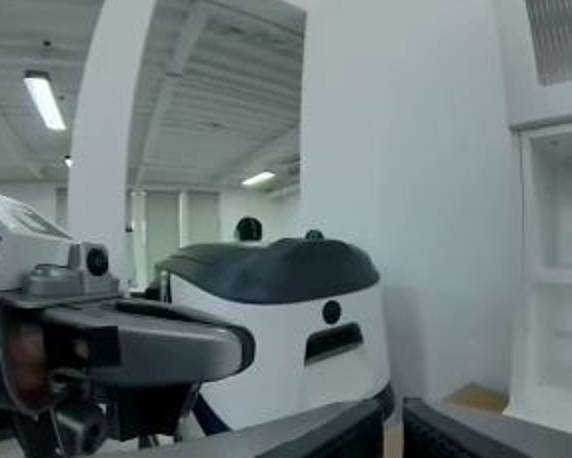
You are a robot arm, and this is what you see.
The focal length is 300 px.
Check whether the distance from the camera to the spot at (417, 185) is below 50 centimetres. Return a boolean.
False
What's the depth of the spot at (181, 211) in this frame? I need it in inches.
Around 261.4 inches.
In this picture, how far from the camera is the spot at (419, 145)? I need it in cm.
The spot at (419, 145) sits about 88.6 centimetres away.
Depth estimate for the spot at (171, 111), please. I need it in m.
About 3.553 metres.
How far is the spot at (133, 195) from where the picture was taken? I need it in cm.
639.2 centimetres, roughly.
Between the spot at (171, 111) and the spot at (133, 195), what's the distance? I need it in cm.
Around 340.3 centimetres.
